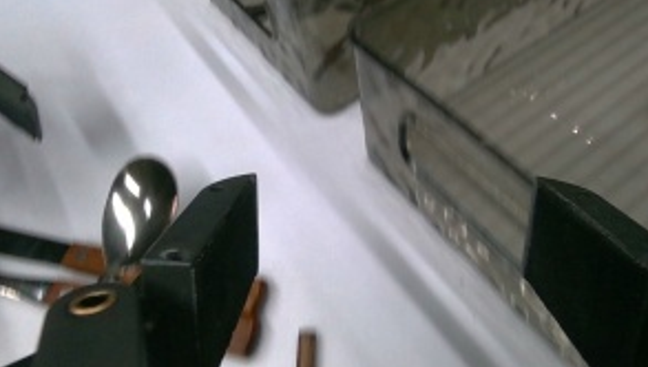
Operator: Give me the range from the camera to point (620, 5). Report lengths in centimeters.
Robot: 27.3 centimeters
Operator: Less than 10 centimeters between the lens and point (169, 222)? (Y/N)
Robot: N
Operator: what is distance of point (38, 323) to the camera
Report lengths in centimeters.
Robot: 21.7 centimeters
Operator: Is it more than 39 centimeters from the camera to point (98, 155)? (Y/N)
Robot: N
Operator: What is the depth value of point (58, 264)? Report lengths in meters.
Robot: 0.224 meters
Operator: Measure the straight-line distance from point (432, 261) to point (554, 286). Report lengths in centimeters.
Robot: 11.4 centimeters
